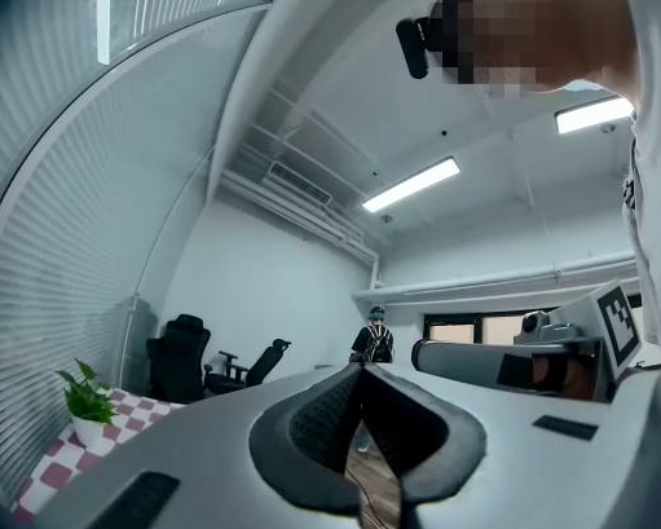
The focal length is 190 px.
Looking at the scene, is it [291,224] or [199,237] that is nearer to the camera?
[199,237]

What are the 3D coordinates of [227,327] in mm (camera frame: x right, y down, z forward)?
(-1343, 801, 2333)

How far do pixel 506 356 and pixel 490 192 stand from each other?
3044 mm

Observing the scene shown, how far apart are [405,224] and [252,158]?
265.1 cm

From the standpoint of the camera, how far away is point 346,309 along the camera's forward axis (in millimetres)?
3470

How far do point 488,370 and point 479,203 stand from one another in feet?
10.45

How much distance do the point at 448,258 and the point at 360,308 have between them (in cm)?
188.1

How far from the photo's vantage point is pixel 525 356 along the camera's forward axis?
0.243 feet

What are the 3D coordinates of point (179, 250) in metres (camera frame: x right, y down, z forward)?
(-1.584, -0.149, 1.807)

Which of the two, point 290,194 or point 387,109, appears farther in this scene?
point 290,194

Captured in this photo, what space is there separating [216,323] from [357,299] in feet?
7.92

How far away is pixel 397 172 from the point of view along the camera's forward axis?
232.3 centimetres

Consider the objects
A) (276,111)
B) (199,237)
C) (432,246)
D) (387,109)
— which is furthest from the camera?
(432,246)

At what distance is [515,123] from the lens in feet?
3.60

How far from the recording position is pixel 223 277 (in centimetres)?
241.5

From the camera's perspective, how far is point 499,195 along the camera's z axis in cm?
202.2

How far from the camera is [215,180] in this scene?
204.9 centimetres

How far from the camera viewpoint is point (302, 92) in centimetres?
169.7

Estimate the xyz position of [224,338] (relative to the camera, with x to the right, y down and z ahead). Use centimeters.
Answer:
(-137.0, 92.6, 228.7)

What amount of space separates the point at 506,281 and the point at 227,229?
3.48m

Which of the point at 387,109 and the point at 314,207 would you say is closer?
the point at 387,109

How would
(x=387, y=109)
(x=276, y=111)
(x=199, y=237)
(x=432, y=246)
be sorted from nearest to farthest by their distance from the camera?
(x=387, y=109) → (x=276, y=111) → (x=199, y=237) → (x=432, y=246)

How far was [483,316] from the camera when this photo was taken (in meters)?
2.23
